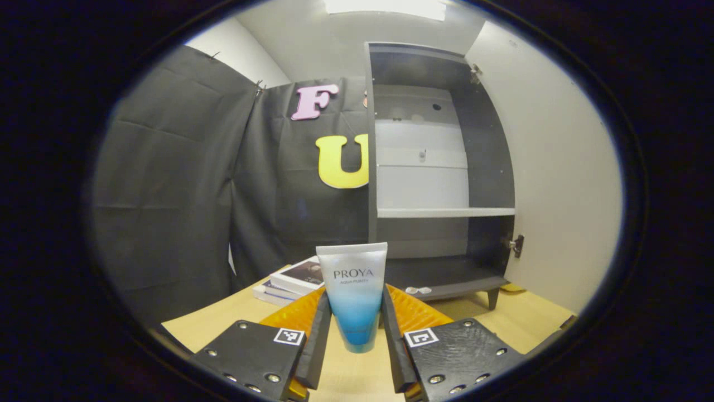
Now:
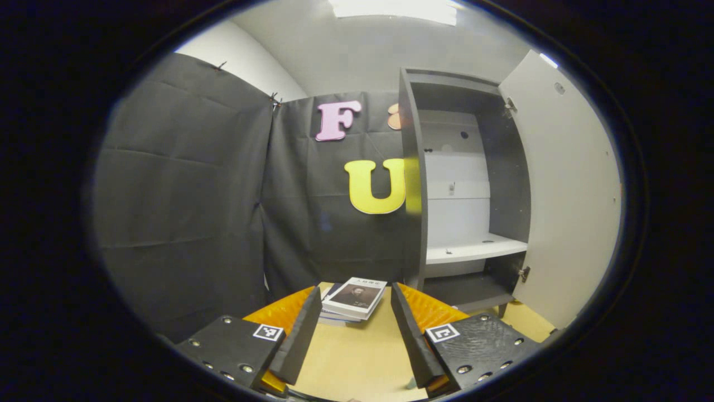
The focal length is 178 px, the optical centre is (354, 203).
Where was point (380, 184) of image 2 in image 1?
[350, 158]
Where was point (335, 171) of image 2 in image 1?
[307, 146]
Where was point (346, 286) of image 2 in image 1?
[305, 262]
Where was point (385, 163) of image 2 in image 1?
[356, 138]
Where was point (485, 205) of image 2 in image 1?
[461, 175]
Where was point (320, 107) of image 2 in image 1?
[299, 90]
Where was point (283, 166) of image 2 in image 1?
[258, 143]
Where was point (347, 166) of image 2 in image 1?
[318, 142]
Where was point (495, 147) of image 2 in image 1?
[470, 118]
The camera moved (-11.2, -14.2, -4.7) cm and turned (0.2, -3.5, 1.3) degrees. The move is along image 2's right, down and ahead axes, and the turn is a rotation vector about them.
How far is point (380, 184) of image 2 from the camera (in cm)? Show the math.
Match in image 1: (350, 158)
Lens distortion: too large to triangulate
Depth ≈ 94.1 cm
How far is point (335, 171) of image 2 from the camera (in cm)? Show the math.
Match in image 1: (307, 146)
Lens distortion: too large to triangulate
Depth ≈ 98.5 cm
